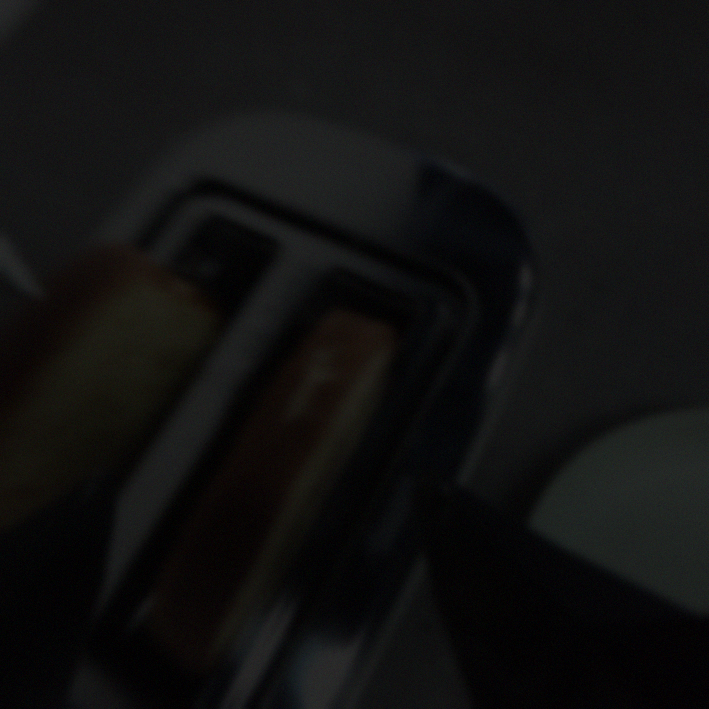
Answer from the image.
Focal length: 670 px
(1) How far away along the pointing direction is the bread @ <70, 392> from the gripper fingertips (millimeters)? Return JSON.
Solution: {"answer_mm": 74}
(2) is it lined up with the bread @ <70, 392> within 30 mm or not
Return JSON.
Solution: {"answer": false}
